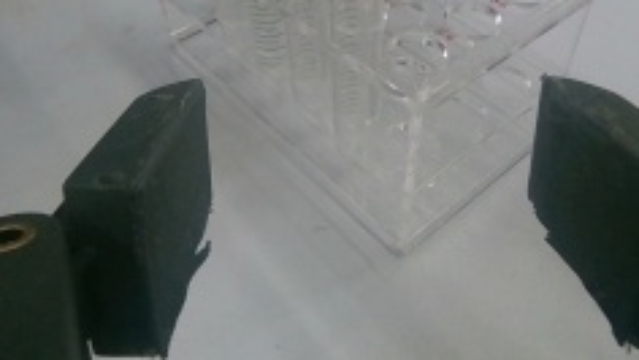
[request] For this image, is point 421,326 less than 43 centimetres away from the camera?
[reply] yes
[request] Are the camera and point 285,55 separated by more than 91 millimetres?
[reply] yes
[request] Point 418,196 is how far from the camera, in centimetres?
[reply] 20.7 centimetres
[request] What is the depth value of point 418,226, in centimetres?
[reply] 20.4 centimetres
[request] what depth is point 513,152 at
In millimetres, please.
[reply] 224 millimetres
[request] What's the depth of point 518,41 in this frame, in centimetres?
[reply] 16.2 centimetres
